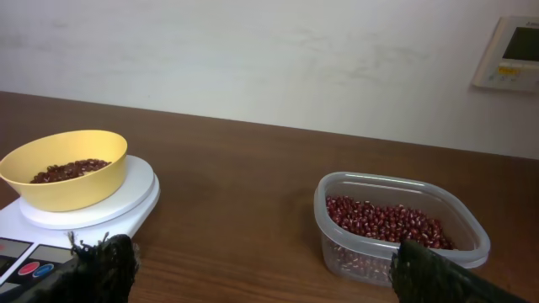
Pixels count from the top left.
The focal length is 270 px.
> How far is the scale near [34, 228] from where the picture was taken?
I'd say 28.4 cm.
> Approach-axis distance from fingertips to the bowl near [61, 148], please.
Approx. 23.8 cm.
> how much left or right till im lined up with the scale near [34, 228]
24.5 cm left, approximately.
